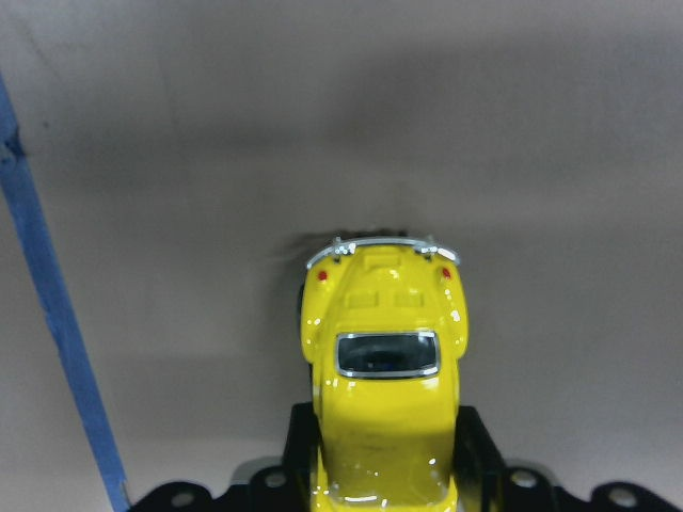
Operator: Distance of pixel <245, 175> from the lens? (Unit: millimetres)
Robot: about 141 mm
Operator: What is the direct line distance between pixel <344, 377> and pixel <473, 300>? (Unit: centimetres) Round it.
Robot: about 5 cm
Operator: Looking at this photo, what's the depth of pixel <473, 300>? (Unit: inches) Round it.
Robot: about 6 in
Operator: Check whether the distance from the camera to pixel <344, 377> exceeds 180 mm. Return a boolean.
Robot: false
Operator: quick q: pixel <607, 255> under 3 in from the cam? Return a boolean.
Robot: false
